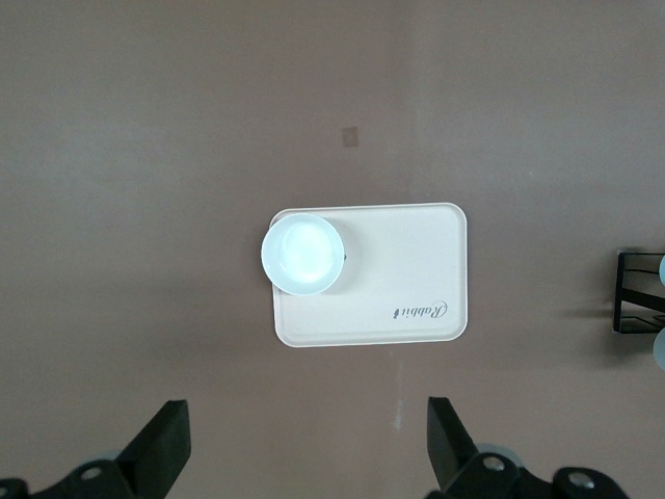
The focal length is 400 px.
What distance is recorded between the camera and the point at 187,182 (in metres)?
0.62

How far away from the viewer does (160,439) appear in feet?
0.41

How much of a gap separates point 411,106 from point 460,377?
437 mm

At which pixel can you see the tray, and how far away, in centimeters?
(416, 301), 63.9 centimeters

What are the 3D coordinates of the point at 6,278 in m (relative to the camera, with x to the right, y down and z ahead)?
(-0.520, 0.038, 0.631)

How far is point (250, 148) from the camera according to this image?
61.3cm

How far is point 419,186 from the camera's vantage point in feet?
2.04

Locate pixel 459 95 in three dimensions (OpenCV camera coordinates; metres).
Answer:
(0.188, -0.240, 0.606)

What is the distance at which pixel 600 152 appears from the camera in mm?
618

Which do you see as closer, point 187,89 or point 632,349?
point 187,89

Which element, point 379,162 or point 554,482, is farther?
point 379,162

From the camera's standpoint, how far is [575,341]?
0.65 meters

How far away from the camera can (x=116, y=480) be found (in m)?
0.10

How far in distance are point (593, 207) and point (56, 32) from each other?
2.817 ft

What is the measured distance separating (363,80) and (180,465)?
57.9cm

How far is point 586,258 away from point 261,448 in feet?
2.00

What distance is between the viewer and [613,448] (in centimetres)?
66.9
